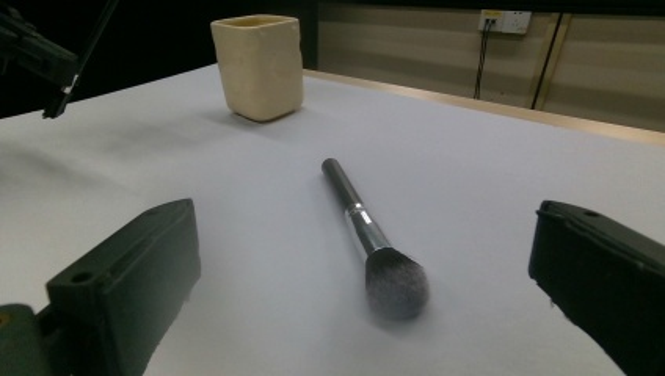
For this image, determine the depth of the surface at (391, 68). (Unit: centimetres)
157.5 centimetres
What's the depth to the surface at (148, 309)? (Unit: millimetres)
66 millimetres
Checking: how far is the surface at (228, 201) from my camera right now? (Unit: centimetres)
28.2 centimetres
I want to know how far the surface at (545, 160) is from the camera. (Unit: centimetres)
31.9 centimetres
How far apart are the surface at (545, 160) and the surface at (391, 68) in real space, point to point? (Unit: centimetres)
136.4 centimetres
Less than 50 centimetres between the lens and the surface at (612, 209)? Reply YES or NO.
YES
